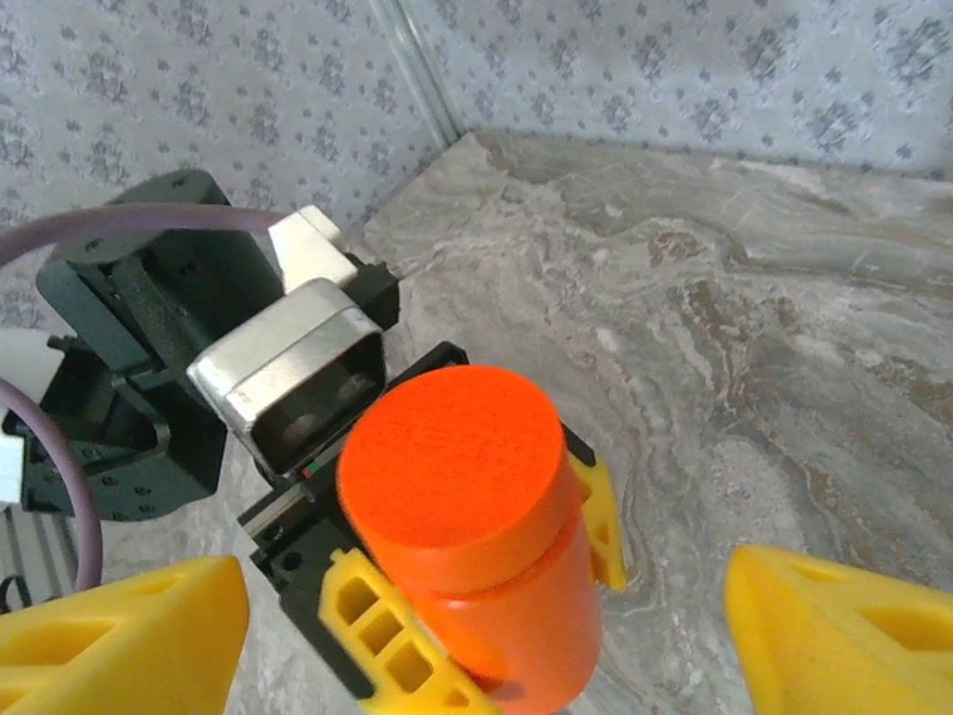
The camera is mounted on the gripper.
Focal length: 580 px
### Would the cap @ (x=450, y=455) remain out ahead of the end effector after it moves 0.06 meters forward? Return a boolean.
false

